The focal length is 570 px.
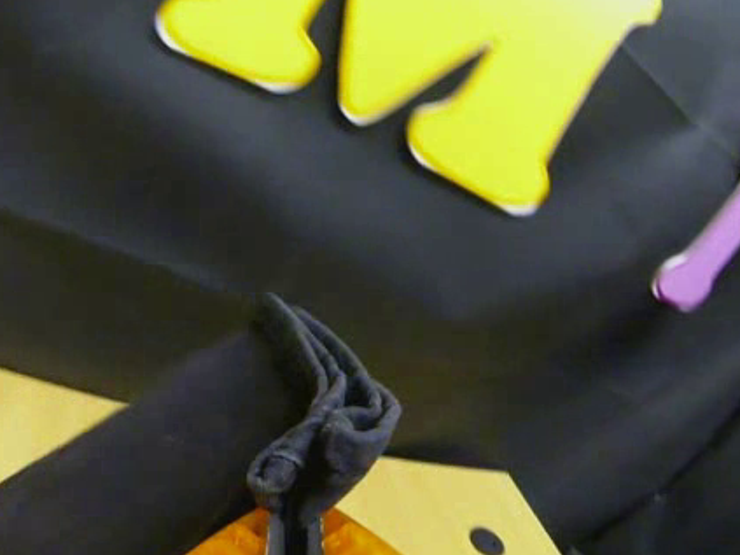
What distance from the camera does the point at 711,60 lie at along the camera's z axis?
0.440 metres

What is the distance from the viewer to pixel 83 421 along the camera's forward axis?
0.452m

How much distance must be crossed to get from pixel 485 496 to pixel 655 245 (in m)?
0.405

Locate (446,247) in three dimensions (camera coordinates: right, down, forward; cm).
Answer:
(6.6, -2.9, 47.3)

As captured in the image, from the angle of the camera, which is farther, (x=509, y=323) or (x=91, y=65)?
(x=509, y=323)

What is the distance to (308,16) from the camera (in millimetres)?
332

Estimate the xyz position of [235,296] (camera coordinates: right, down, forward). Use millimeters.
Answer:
(-108, 17, 439)

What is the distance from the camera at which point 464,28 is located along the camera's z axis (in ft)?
1.203

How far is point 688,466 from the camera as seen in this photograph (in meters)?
0.827

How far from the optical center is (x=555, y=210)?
486 mm

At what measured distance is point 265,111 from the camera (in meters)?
0.362

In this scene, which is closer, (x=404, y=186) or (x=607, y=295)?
(x=404, y=186)

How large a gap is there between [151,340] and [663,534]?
92.2 centimetres

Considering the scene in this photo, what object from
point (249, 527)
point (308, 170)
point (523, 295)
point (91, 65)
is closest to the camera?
point (249, 527)

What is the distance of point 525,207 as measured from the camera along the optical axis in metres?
0.473

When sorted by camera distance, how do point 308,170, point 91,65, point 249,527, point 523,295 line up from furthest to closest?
point 523,295 → point 308,170 → point 91,65 → point 249,527

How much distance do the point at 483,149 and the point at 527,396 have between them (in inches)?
14.21

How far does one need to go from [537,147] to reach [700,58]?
219 mm

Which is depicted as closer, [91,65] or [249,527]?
[249,527]

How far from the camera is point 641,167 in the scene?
485 mm

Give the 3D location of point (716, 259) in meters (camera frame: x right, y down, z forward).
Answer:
(0.410, -0.025, 0.570)

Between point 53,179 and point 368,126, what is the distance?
0.748 feet

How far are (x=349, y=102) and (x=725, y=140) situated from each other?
415mm
